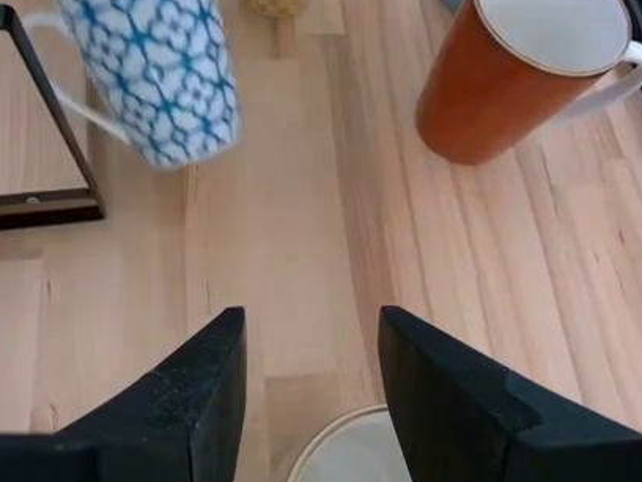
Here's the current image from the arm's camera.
Along the camera's viewing axis, the pale mug seen at (351, 459) is 30.9 cm out.
The depth at the point at (93, 309) is 30.9 cm.
From where the picture was taken, the point at (521, 147) is about 41.6 cm away.
Measured from the camera, the point at (323, 112) is 39.3 cm away.
The picture puts the point at (13, 451) at a depth of 3.2 cm.
